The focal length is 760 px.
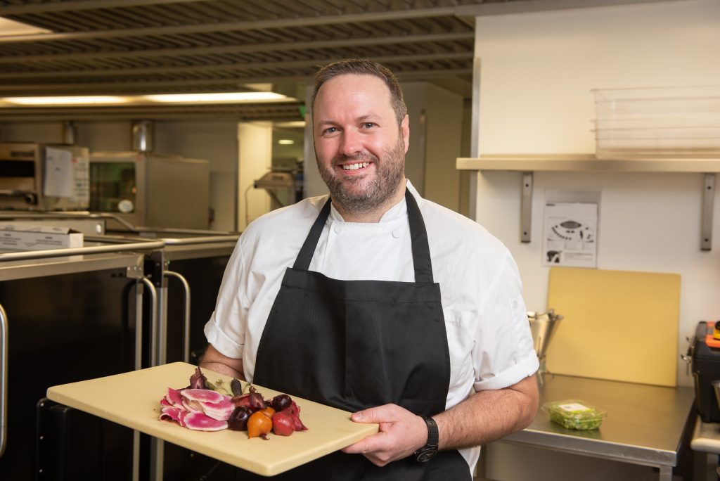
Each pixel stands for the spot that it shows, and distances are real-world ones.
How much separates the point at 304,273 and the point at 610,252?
140 cm

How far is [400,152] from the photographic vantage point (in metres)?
1.61

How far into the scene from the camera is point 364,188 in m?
1.57

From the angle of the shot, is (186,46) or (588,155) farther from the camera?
(186,46)

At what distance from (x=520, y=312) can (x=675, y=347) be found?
1.19 meters

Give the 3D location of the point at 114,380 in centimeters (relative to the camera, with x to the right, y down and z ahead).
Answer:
(-51, 29, 156)

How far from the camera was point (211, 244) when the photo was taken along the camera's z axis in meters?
3.31

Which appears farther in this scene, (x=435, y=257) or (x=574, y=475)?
(x=574, y=475)

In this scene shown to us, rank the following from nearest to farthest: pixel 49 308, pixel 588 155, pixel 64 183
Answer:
pixel 49 308
pixel 588 155
pixel 64 183

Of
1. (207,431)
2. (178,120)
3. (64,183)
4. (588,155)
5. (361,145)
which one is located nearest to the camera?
(207,431)

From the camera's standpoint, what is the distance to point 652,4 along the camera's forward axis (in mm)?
2510

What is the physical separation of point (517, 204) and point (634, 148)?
1.67 feet

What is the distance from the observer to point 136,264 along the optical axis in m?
2.55

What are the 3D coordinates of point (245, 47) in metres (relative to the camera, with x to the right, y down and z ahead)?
(-0.54, -0.91, 3.57)

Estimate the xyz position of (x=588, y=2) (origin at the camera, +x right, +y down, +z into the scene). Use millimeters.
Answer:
(765, -796, 2541)

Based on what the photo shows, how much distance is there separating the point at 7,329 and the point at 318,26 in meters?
1.92

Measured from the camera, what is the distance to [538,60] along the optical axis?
105 inches

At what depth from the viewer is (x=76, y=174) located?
5734 mm

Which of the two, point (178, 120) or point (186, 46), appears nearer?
point (186, 46)

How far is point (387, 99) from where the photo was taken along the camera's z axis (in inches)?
62.6

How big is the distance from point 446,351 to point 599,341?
4.17ft

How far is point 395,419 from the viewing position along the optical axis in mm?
1343

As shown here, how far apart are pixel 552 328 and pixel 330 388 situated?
117 centimetres
